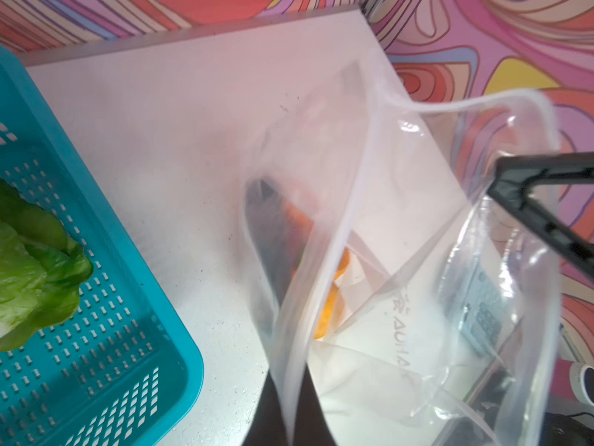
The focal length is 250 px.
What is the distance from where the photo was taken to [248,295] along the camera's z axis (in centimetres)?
33.8

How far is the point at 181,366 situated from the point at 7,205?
0.21 m

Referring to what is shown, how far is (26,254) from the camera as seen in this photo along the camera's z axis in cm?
19.3

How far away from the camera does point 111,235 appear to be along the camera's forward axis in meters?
0.21

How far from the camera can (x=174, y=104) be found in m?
0.36

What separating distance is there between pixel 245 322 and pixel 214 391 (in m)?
0.08

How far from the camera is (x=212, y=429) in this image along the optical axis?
29.2 centimetres

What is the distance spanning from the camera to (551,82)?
0.42m

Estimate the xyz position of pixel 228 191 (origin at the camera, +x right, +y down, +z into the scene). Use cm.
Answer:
(-10.1, -4.3, 36.0)

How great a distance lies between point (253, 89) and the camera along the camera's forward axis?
41.6 centimetres

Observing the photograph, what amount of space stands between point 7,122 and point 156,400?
30.6 centimetres

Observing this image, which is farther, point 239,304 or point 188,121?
point 188,121

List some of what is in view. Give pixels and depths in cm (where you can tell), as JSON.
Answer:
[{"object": "teal basket", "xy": [101, 367], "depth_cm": 26.5}, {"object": "zipper", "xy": [468, 102]}]

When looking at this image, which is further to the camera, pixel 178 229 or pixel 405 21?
pixel 405 21

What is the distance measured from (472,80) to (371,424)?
60.6 cm

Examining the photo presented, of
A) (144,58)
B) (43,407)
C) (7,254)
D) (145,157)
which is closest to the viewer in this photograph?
(7,254)

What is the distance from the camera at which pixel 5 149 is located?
0.27 m

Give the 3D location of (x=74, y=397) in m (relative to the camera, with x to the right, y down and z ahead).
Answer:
(-0.232, 0.170, 0.251)
